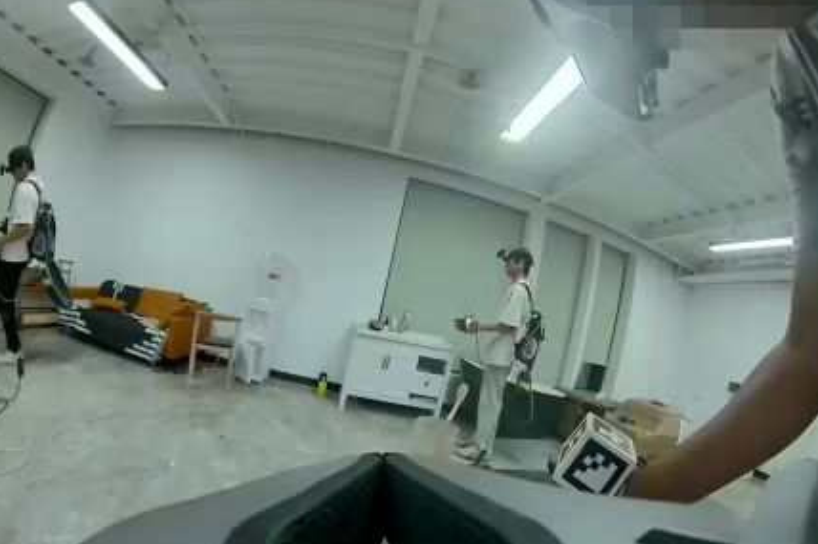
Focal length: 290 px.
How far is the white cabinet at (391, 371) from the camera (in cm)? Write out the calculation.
True size ≈ 101.9 cm
Edge pixels: (347, 363), (448, 382)
Apparent size = √((448 - 347)² + (382 - 363)²) = 103 px
Distance = focal length · true size / apparent size = 290 · 101.9 / 103 = 286.9 cm
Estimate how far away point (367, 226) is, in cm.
319.1
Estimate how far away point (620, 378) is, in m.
3.436
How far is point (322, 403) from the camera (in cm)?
266.6
